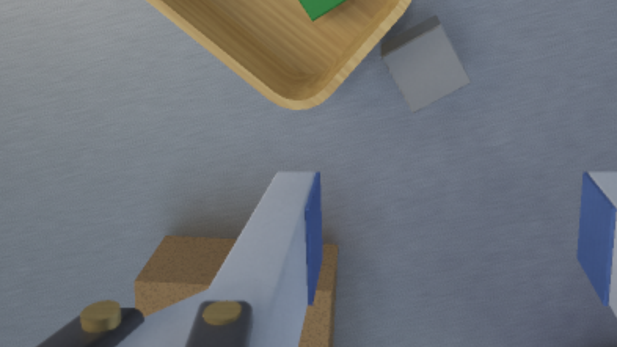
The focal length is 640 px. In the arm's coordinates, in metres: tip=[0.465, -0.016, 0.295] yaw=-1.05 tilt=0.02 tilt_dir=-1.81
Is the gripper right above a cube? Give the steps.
Cube: at (424, 65)
Spot straight below the gripper: (405, 21)
Gap right in the image ≈ 0.010 m
Gap up in the image ≈ -0.019 m
Image right, in the arm's axes = (cos(yaw), sin(yaw)) = (cos(-1.05), sin(-1.05)) = (0.498, -0.867)
Image up, in the arm's axes = (-sin(yaw), cos(yaw)) = (0.867, 0.498)
Move = gap right · image right + gap up · image up = 0.010 · (0.498, -0.867) + (-0.019) · (0.867, 0.498) = (-0.011, -0.018) m
New position = tip + move = (0.465, -0.016) + (-0.011, -0.018) = (0.454, -0.034) m
Length of the move = √((-0.011)² + (-0.018)²) = 0.021 m
Lined up (within 0.02 m)? 0.021 ≥ 0.02, so no
